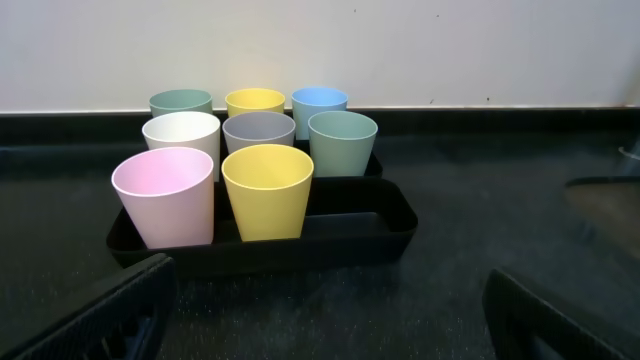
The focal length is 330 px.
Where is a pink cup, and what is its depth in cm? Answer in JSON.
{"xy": [164, 196], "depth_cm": 23.0}
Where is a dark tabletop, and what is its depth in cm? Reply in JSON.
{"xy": [491, 190], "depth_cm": 41.1}
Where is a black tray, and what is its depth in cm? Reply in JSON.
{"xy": [385, 245], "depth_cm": 28.2}
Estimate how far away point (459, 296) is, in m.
0.271
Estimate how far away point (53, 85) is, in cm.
43.0
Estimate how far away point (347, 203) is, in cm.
34.5
